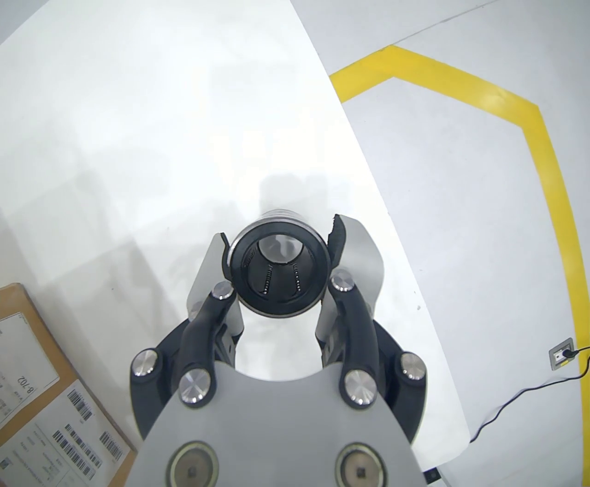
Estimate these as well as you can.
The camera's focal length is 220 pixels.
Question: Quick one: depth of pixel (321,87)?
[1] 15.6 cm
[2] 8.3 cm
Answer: [1] 15.6 cm

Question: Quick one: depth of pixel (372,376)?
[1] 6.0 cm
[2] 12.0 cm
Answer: [1] 6.0 cm

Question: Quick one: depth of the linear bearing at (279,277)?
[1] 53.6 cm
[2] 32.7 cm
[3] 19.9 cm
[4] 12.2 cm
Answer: [4] 12.2 cm

